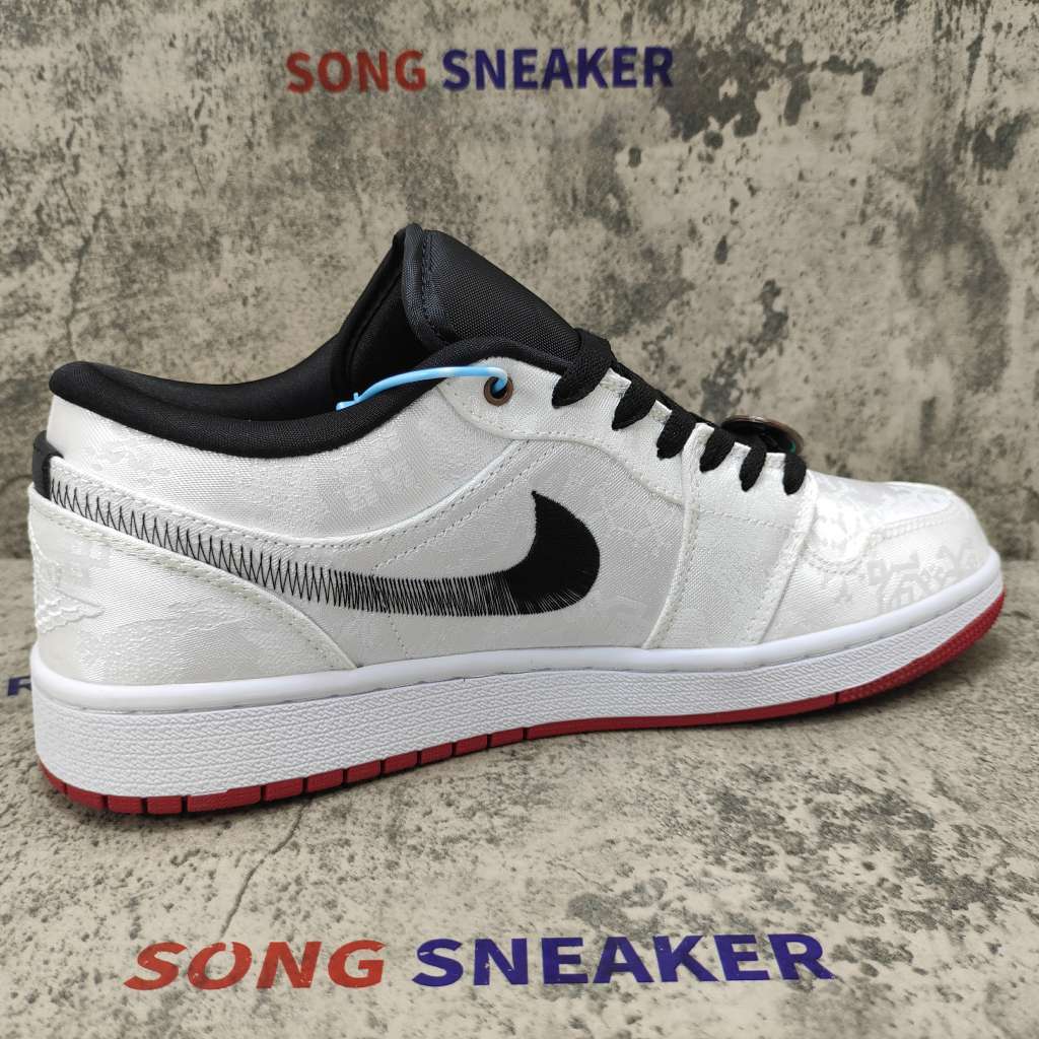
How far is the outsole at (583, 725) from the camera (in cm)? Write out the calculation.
Edge pixels: (72, 798), (986, 634)
Actual span ~ 27.5 cm
Span in the image = sqrt((986 - 72)**2 + (798 - 634)**2) = 929 px
Focal length ~ 1000 px
Depth = focal length * actual span / span in the image = 1000 * 27.5 / 929 = 29.6 cm
